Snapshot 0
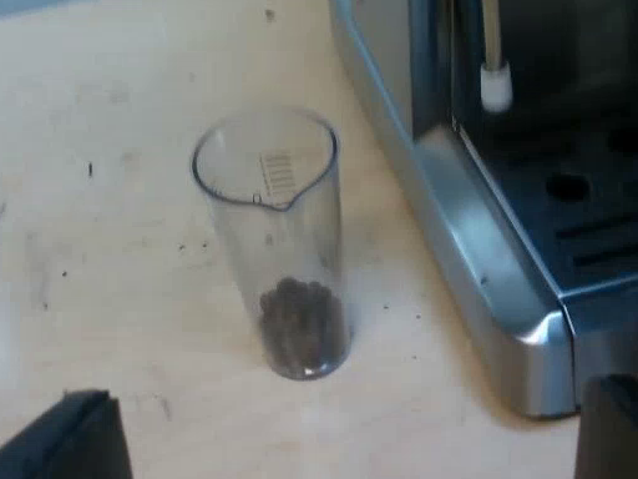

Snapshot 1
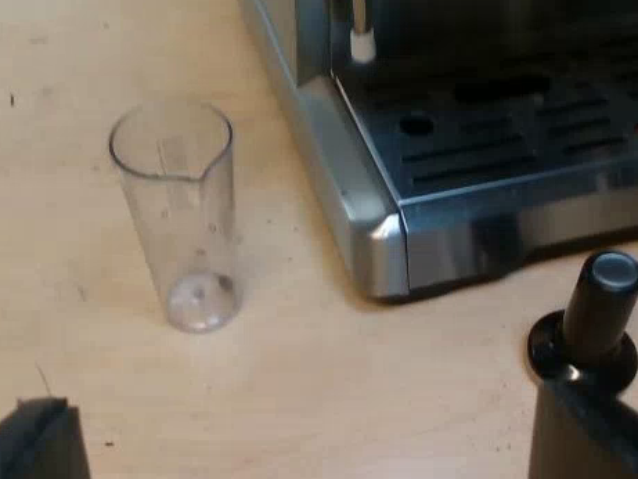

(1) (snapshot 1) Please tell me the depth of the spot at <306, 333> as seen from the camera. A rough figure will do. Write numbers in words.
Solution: four hundred eighteen millimetres
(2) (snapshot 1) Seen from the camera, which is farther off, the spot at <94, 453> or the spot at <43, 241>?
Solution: the spot at <43, 241>
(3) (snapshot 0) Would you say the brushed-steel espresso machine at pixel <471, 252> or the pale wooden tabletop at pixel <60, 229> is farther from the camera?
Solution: the pale wooden tabletop
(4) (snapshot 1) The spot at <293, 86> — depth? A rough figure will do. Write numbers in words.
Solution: four hundred seventy-seven millimetres
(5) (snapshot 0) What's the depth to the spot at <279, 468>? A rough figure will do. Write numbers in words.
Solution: three hundred four millimetres
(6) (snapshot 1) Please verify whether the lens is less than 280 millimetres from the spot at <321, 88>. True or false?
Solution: false
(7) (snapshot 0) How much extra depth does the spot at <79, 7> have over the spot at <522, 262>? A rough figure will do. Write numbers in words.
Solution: two hundred eighty-eight millimetres
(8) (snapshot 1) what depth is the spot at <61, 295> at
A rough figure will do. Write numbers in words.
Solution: four hundred thirty-six millimetres
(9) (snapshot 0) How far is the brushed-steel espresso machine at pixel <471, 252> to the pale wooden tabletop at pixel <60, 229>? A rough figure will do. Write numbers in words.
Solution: two hundred thirty-two millimetres
